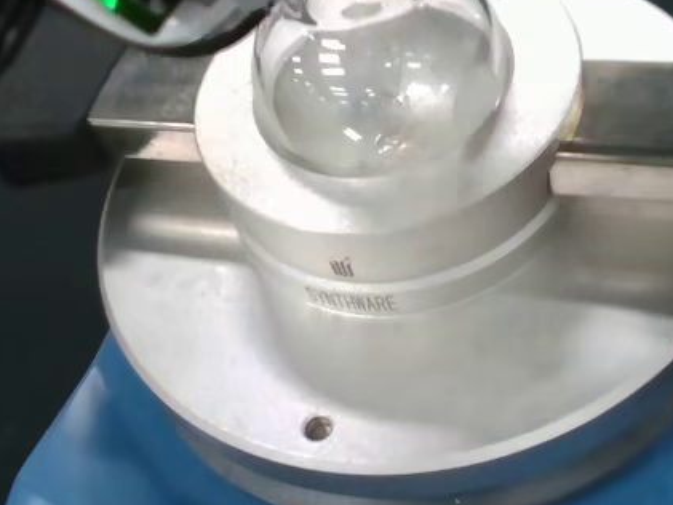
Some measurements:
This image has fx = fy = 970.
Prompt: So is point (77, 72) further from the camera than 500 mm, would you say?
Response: No

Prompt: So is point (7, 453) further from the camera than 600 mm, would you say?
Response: No

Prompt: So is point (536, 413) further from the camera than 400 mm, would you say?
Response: No

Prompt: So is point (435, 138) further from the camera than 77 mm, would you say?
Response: Yes

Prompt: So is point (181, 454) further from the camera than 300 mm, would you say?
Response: No

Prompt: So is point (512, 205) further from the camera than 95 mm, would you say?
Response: Yes

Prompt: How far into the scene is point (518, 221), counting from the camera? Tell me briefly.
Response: About 185 mm.

